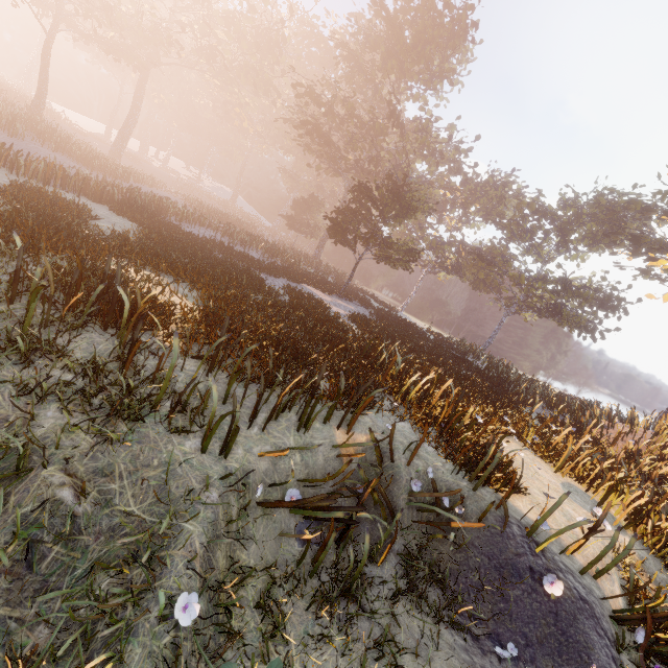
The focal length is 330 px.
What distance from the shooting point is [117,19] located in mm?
29672

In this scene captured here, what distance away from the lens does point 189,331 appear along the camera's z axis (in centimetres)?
683

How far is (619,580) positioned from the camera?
6.42 m

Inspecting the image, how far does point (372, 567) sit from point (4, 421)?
16.7ft

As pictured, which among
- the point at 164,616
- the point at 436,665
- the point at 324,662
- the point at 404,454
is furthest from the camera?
the point at 404,454

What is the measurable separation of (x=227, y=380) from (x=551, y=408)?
1868 cm

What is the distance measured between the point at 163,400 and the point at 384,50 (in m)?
38.2

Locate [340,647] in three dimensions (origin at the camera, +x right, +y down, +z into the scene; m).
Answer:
(0.08, 3.58, 3.81)

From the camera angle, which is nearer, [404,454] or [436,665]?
[436,665]

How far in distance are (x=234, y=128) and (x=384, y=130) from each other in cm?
3977

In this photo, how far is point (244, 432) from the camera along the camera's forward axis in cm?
490

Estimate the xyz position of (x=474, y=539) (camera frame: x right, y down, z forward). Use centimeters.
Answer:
(241, 352, 574)

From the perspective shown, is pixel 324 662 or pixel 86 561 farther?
pixel 324 662

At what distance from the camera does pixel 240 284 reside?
12961mm

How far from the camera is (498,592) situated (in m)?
5.23

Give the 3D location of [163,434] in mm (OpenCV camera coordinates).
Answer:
(-2118, 1250, 4145)

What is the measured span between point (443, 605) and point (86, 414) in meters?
5.37

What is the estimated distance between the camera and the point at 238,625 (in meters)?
3.63

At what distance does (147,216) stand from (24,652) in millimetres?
17855

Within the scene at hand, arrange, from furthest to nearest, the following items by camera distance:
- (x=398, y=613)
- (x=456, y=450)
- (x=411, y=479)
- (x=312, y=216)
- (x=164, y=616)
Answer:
(x=312, y=216) > (x=456, y=450) > (x=411, y=479) > (x=398, y=613) > (x=164, y=616)

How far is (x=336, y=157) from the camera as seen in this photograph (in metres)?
32.6

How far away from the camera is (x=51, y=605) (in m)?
2.91
